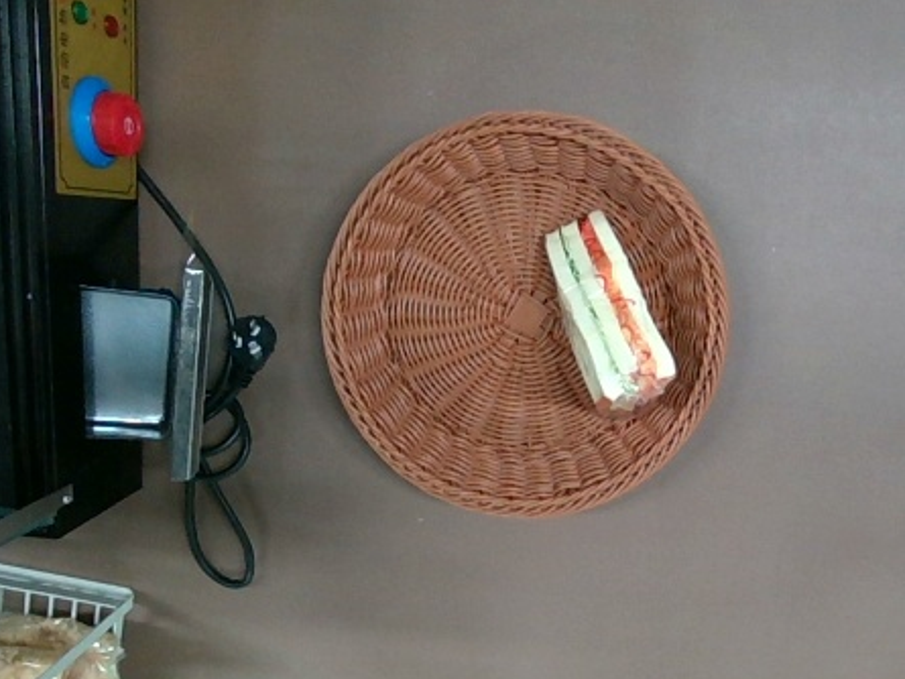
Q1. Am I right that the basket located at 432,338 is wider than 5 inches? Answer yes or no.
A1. Yes

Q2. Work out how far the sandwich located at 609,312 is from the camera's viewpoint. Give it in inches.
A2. 20.7

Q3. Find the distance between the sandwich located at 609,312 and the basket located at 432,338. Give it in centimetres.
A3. 15.3

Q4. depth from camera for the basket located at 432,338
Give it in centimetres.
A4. 60.4

